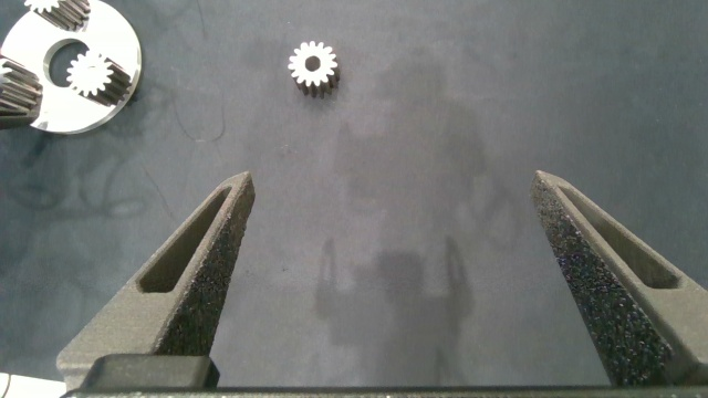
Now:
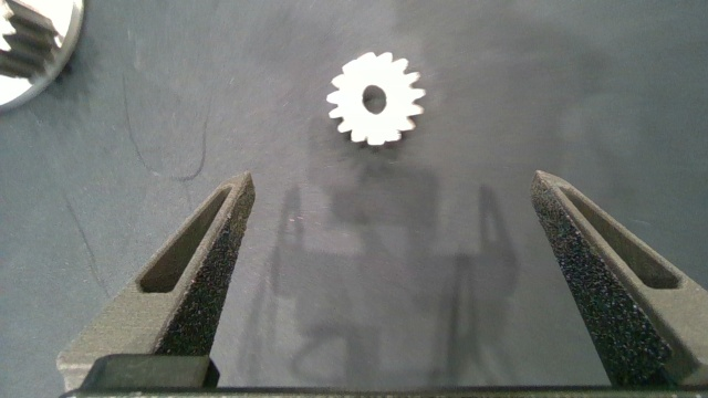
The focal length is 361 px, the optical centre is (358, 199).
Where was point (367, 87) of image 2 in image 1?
[308, 58]
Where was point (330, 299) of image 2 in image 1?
[313, 189]
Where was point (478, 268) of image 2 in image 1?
[396, 149]
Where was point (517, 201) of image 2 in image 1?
[408, 107]
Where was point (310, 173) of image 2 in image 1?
[288, 119]
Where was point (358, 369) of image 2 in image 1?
[340, 228]
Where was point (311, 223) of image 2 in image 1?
[294, 147]
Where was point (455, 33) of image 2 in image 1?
[352, 29]
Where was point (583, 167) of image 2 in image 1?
[439, 80]
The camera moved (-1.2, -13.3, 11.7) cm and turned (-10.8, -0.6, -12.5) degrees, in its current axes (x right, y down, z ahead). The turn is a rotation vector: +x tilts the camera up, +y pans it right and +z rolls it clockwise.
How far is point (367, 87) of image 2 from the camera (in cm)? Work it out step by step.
Match in image 1: (308, 58)
Lens distortion: small
With the camera's turn undone = (308, 58) rotated by (10.8, 0.6, 12.5) degrees = (350, -35)
Disparity in y = -35 - 87 = -122 px
Pixels from centre = -35 - 199 = -234 px
Depth = (focal length × move down - pixels from centre × move ahead) / disparity = (361 × (-13.3) - (-234) × 11.7) / (-122) = (-4801.3 - (-2737.8)) / (-122) = -2063.5 / (-122) = 16.9 cm
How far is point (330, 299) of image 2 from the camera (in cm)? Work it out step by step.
Match in image 1: (313, 189)
Lens distortion: small
With the camera's turn undone = (313, 189) rotated by (10.8, 0.6, 12.5) degrees = (327, 111)
Disparity in y = 111 - 299 = -188 px
Pixels from centre = 111 - 199 = -88 px
Depth = (focal length × move down - pixels from centre × move ahead) / disparity = (361 × (-13.3) - (-88) × 11.7) / (-188) = (-4801.3 - (-1029.6)) / (-188) = -3771.7 / (-188) = 20.1 cm
